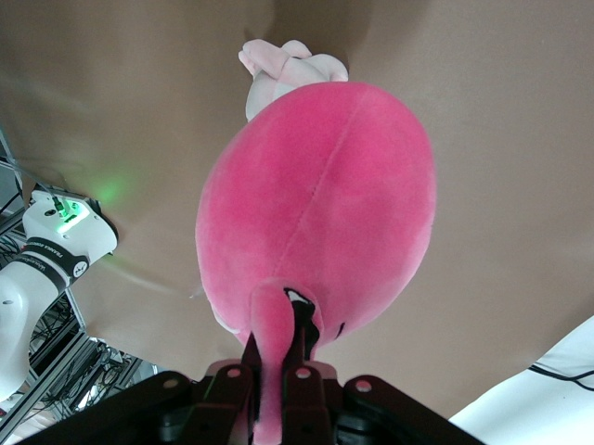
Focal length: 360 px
Operator: Along the viewing direction, how far away is the surface at (x=355, y=368)?
A: 645 mm
B: 1392 mm
C: 439 mm
D: 948 mm
Robot: D
Operator: Say the depth of the surface at (x=471, y=238).
A: 411 mm
B: 587 mm
Robot: B
Operator: How much more distant than the surface at (x=213, y=138) is the surface at (x=205, y=333)?
A: 99 mm
B: 467 mm
C: 46 mm
D: 215 mm
Robot: B
Operator: what depth is the surface at (x=559, y=222) at
A: 190 mm
B: 315 mm
C: 522 mm
D: 114 mm
Robot: C
Operator: Depth reading at the surface at (x=512, y=32)?
A: 622 mm
B: 991 mm
C: 1580 mm
D: 390 mm
Robot: D
